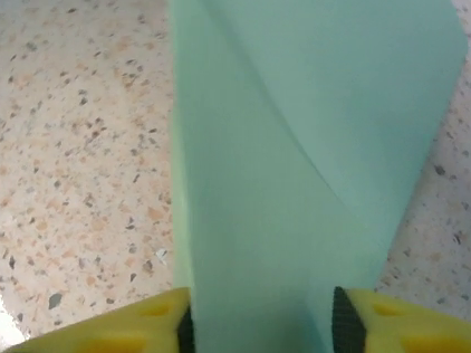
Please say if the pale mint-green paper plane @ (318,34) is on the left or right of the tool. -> Right.
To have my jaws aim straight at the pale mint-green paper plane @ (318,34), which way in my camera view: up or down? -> Up.
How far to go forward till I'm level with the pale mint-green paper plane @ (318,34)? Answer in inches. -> 3.9 inches.
